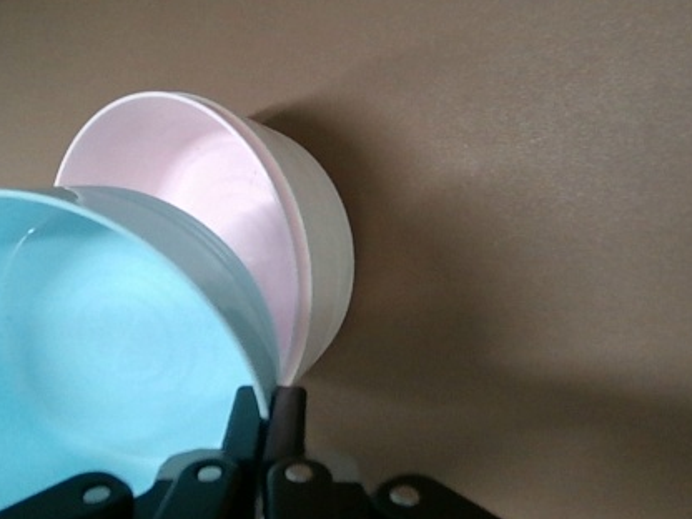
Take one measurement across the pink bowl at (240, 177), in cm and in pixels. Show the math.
Actual size ≈ 10.9 cm
Edge pixels: (110, 104), (344, 311)
Size in the image = √((344 - 110)² + (311 - 104)²) = 312 px
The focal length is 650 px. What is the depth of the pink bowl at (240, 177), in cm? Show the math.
Distance = focal length × actual size / size in the image = 650 × 10.9 / 312 = 22.7 cm
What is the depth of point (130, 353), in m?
0.192
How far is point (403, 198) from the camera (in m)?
0.223
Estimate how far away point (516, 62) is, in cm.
19.9
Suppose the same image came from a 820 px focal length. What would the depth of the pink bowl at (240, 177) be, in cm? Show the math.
Distance = focal length × actual size / size in the image = 820 × 10.9 / 312 = 28.6 cm
